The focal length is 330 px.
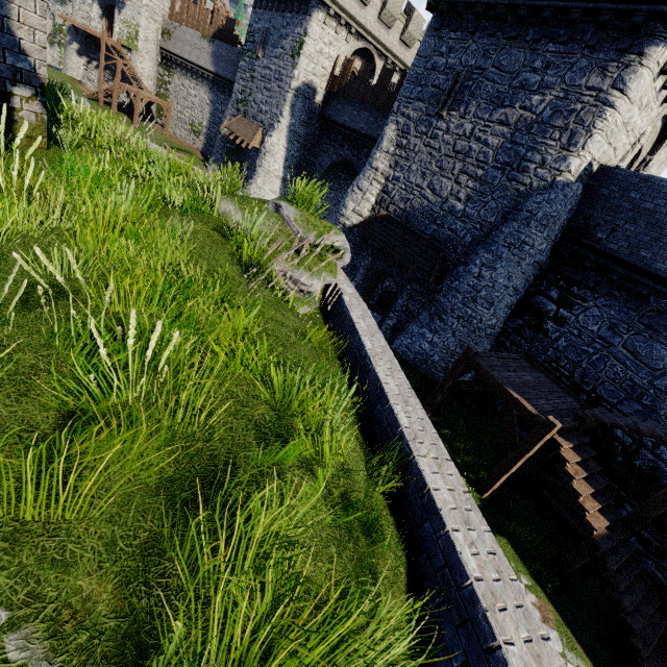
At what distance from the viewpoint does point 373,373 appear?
15.1ft

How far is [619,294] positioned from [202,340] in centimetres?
1440

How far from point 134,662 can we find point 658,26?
1732 cm

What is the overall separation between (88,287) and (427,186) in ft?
51.6

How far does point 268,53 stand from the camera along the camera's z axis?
998 inches

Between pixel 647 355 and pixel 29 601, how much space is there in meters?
15.4

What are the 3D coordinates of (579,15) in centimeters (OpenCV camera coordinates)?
(826, -1067, 1118)

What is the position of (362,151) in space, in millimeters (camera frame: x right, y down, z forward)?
(1979, -12559, 23031)

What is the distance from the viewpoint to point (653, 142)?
14578mm

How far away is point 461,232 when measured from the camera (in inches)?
576

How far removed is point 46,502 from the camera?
6.00 ft

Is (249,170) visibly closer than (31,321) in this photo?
No

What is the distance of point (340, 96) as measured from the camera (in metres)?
23.8

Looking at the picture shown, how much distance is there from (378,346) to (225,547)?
3632mm

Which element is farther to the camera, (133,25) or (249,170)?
(133,25)

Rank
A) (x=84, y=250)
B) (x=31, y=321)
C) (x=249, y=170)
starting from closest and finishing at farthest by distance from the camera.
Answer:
(x=31, y=321) → (x=84, y=250) → (x=249, y=170)

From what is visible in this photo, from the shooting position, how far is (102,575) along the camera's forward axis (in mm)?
1680

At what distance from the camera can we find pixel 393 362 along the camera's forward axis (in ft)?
16.3

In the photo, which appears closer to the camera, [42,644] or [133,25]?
[42,644]

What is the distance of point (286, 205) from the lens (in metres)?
6.53

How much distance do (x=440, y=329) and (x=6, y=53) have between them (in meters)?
14.0

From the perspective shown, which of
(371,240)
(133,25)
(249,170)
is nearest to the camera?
(371,240)

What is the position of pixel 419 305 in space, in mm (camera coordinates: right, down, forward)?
(4185, -1344, 16234)
